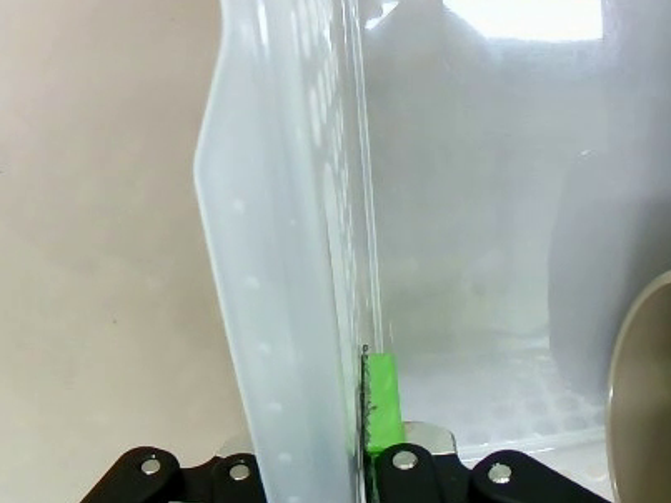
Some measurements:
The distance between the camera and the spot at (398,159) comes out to 17 centimeters.
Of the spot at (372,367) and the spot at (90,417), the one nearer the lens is the spot at (372,367).
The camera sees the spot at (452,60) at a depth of 16 centimeters.
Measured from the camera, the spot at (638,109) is 16 centimeters away.
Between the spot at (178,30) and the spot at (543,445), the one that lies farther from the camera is the spot at (543,445).
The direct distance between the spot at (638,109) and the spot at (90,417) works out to 21 centimeters.
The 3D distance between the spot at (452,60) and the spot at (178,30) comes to 7 centimeters.
